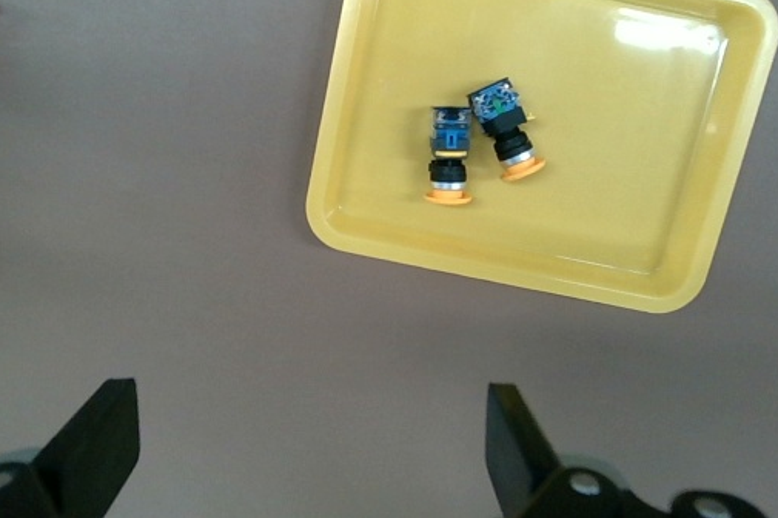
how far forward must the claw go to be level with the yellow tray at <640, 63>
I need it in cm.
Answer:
33.5 cm.
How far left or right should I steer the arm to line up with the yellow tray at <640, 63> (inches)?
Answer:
9.6 in right.
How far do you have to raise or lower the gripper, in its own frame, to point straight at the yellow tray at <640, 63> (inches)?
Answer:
4.6 in up.
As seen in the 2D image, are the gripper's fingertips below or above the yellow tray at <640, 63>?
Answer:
Below.
